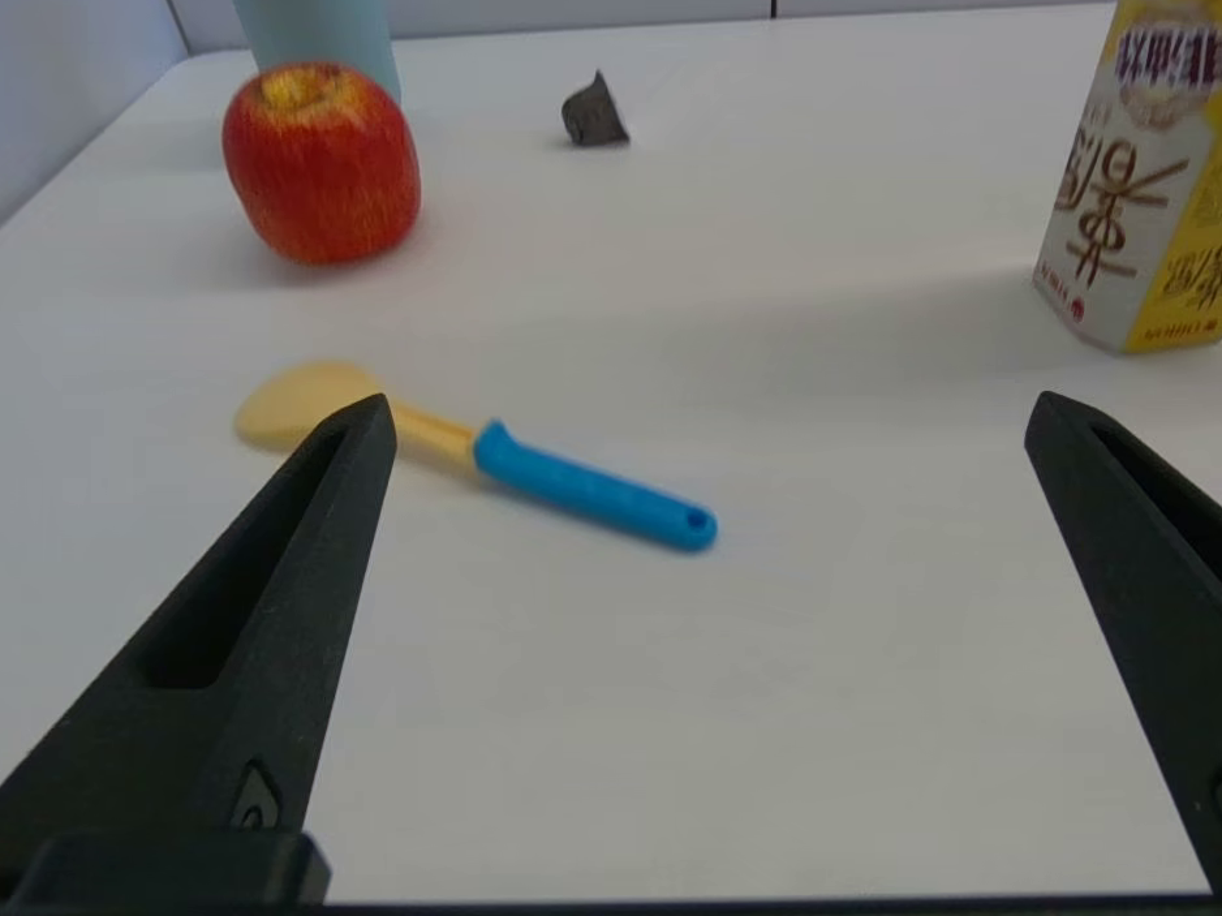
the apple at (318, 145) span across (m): 0.073
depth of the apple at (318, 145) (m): 0.325
